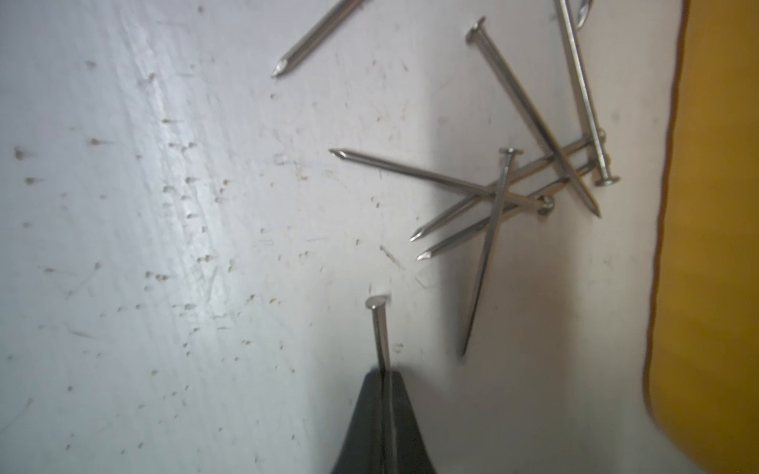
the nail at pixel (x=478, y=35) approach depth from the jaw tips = 3.3 cm
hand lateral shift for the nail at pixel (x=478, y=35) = right: 2.8 cm
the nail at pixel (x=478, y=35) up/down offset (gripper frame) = up: 10.2 cm
